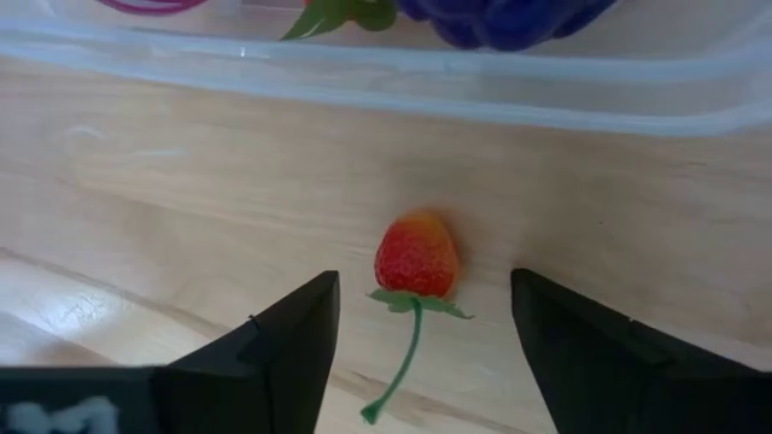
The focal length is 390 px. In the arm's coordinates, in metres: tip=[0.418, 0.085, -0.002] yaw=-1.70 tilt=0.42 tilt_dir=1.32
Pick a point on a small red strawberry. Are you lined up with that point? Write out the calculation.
Small red strawberry: at (415, 256)
Spot straight below the gripper: (424, 286)
Offset right in the image ≈ 0.000 m
Offset up in the image ≈ 0.011 m
Image right, in the arm's axes = (cos(yaw), sin(yaw)) = (cos(-1.70), sin(-1.70)) = (-0.129, -0.992)
Image up, in the arm's axes = (-sin(yaw), cos(yaw)) = (0.992, -0.129)
Move = offset right × image right + offset up × image up = 0.000 × (-0.129, -0.992) + 0.011 × (0.992, -0.129) = (0.011, -0.001) m
New position = tip + move = (0.418, 0.085) + (0.011, -0.001) = (0.429, 0.084) m
Length of the move = √(0.011² + (-0.001)²) = 0.011 m
Lined up (within 0.02 m)? 0.011 < 0.02, so yes
